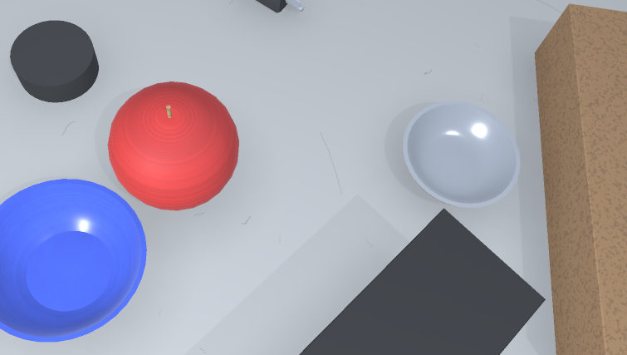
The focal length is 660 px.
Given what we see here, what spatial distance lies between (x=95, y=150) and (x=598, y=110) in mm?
338

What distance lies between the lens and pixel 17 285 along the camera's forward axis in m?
0.397

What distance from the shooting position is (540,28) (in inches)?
21.25

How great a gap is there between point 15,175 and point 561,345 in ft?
1.221

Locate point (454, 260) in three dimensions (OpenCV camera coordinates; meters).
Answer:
(0.074, 0.044, 0.345)

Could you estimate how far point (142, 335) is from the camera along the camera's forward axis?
1.311 feet

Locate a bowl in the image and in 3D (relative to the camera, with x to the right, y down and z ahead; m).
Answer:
(461, 154), at (0.107, -0.017, 0.476)

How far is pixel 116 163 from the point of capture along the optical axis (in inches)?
15.33

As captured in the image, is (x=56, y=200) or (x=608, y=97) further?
(x=608, y=97)

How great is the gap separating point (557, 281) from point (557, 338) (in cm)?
3.7

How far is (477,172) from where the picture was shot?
47.1 cm

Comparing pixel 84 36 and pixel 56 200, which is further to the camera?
pixel 84 36

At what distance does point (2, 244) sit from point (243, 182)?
0.155m

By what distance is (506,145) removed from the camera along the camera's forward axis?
18.35 inches

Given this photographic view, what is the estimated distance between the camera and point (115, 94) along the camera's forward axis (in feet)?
1.538

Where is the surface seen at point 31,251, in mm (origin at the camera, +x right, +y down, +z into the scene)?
(-177, 46, 409)

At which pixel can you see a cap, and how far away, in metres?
[55, 61], 0.450 metres

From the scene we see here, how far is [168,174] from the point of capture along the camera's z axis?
1.245 ft
